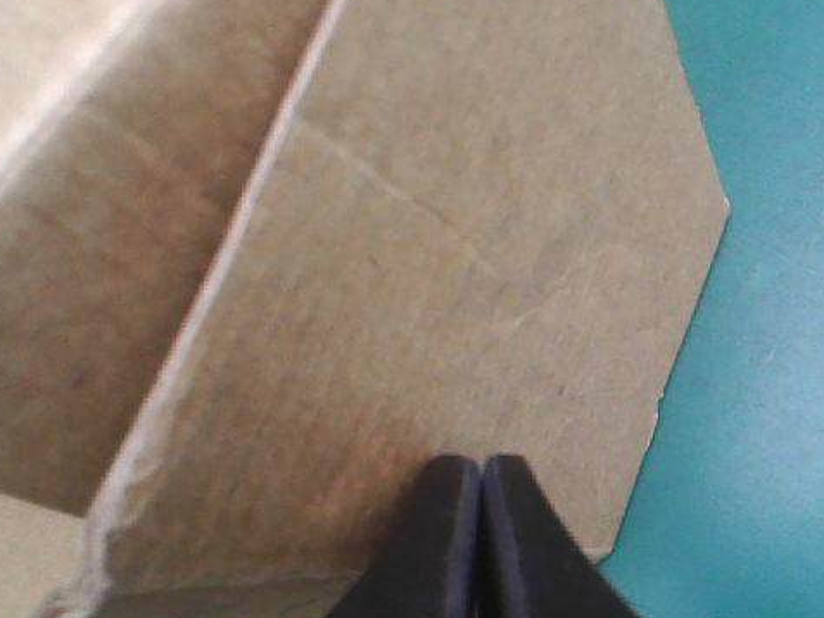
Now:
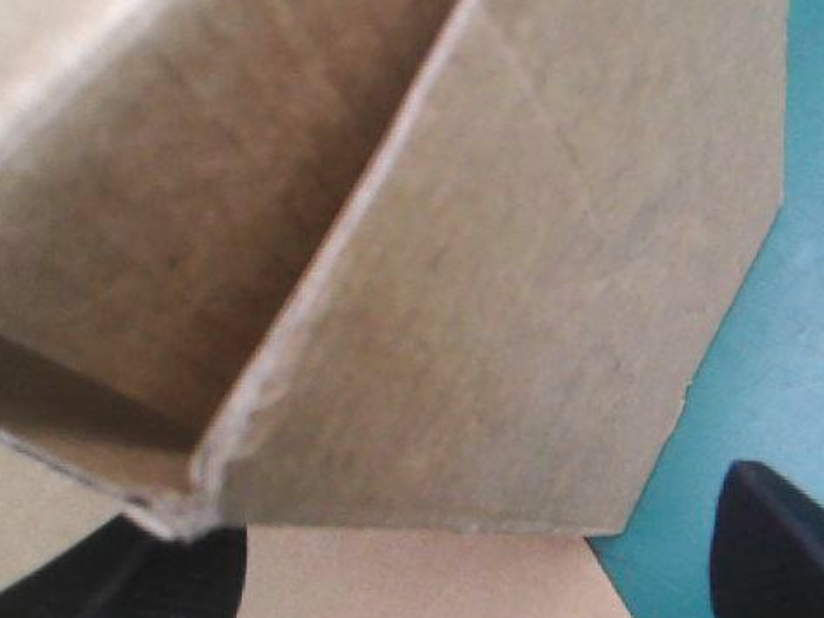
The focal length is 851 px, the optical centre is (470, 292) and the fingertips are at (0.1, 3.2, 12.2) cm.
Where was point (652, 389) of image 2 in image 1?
[611, 406]
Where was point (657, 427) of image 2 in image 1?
[628, 442]
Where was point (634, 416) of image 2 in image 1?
[595, 435]
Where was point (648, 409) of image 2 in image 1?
[612, 426]
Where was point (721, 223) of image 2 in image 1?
[654, 243]
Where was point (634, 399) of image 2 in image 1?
[591, 419]
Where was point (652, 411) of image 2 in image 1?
[617, 428]
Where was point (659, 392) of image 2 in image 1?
[621, 409]
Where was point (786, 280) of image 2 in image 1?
[744, 304]
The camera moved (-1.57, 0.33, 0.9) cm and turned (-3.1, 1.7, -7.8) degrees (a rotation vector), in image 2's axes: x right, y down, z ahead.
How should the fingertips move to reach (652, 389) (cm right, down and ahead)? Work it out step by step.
Same point in image 1: (611, 406)
Lens distortion: small
Without the rotation = (611, 406) rotated by (3.1, -1.7, 7.8) degrees = (571, 375)
Parallax in x = 571 − 652 = -81 px
Pixels from centre = 571 − 470 = 101 px
Depth = (focal length × move right − pixels from centre × move ahead) / parallax = (851 × (-1.57) − 101 × 0.9) / (-81) = (-1336.07 − 90.9) / (-81) = -1426.97 / (-81) = 17.6 cm
Right of the camera = (x − centre x) × depth / focal length = (652 − 470) × 17.6 / 851 = 3.8 cm
Down from the camera = (y − centre y) × depth / focal length = (389 − 292) × 17.6 / 851 = 2.0 cm
Offset = (right, down, depth) − fingertips = (3.8, 2.0, 17.6) − (0.1, 3.2, 12.2) = (3.7, -1.2, 5.4) cm
If I closed now, would that point be between the fingertips? no
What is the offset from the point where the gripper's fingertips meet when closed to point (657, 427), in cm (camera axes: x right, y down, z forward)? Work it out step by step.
Same point in image 1: (628, 442)
Lens distortion: small
Without the rotation = (628, 442) rotated by (3.1, -1.7, 7.8) degrees = (582, 412)
Parallax in x = 582 − 657 = -75 px
Pixels from centre = 582 − 470 = 112 px
Depth = (focal length × move right − pixels from centre × move ahead) / parallax = (851 × (-1.57) − 112 × 0.9) / (-75) = (-1336.07 − 100.8) / (-75) = -1436.87 / (-75) = 19.2 cm
Right of the camera = (x − centre x) × depth / focal length = (657 − 470) × 19.2 / 851 = 4.2 cm
Down from the camera = (y − centre y) × depth / focal length = (427 − 292) × 19.2 / 851 = 3.0 cm
Offset = (right, down, depth) − fingertips = (4.2, 3.0, 19.2) − (0.1, 3.2, 12.2) = (4.1, -0.2, 7.0) cm
If I closed now, would that point be between the fingertips? no
